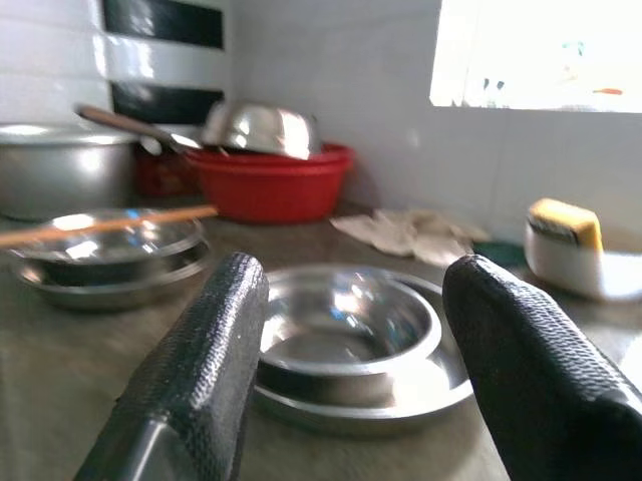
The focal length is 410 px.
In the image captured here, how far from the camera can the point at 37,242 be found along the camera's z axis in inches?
14.17

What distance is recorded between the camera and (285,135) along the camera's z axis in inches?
24.62

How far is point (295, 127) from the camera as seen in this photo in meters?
0.63

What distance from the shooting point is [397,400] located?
253 millimetres

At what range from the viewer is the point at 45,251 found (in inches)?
14.63

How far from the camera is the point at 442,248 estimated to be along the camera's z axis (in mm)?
545

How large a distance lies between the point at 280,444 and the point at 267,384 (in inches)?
1.26

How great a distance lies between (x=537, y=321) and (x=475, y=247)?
1.685 feet

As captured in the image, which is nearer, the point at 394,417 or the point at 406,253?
the point at 394,417

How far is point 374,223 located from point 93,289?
419 millimetres

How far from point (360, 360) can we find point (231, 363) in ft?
0.78

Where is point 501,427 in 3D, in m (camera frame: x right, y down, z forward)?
(0.033, 0.035, 0.075)

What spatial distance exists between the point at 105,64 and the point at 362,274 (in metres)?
0.85

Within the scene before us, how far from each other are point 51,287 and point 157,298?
0.267 feet

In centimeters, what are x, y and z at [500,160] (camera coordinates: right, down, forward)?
(25.6, -10.9, 58.4)

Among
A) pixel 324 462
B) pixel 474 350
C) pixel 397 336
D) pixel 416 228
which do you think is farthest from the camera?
pixel 416 228

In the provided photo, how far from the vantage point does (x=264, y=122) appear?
631mm

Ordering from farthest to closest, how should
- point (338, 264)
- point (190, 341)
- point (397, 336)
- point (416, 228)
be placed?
point (416, 228) → point (338, 264) → point (397, 336) → point (190, 341)

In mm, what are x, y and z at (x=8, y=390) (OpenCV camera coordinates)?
(-196, 96, 252)

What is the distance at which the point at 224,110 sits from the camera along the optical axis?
0.65 metres

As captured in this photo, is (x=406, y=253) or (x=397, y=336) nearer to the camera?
(x=397, y=336)

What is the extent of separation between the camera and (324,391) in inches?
8.73

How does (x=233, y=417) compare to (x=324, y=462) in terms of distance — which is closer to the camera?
(x=233, y=417)
